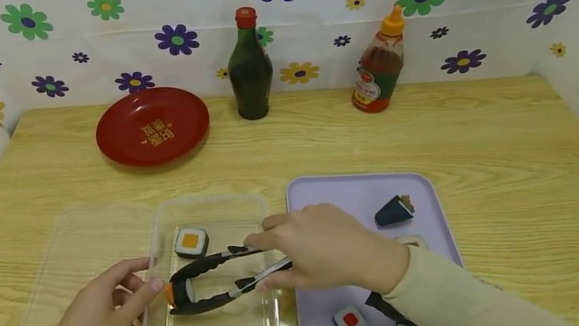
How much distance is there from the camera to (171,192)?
0.617m

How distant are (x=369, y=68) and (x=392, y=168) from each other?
18.2 cm

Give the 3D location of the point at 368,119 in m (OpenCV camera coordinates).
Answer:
(0.137, -0.085, 0.715)

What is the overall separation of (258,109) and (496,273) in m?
0.427

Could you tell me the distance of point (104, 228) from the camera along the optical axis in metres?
0.582

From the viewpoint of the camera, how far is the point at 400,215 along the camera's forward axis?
22.79 inches

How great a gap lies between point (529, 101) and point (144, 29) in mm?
666

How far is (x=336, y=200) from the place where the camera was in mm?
613

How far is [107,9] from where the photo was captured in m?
0.549

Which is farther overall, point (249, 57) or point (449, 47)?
point (449, 47)

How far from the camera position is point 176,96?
2.296ft

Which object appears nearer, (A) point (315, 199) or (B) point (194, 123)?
(A) point (315, 199)

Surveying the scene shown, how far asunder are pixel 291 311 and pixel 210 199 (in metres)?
0.205

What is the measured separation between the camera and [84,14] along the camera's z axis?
55.0 centimetres

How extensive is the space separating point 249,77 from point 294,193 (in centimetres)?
21.5

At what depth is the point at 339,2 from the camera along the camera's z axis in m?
0.567

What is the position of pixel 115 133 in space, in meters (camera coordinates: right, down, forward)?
(-0.311, -0.057, 0.675)

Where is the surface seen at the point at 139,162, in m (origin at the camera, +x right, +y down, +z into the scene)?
(-0.256, -0.001, 0.656)

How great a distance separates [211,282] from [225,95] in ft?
1.241

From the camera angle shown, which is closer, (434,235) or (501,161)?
(434,235)

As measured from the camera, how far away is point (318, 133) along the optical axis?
2.262ft
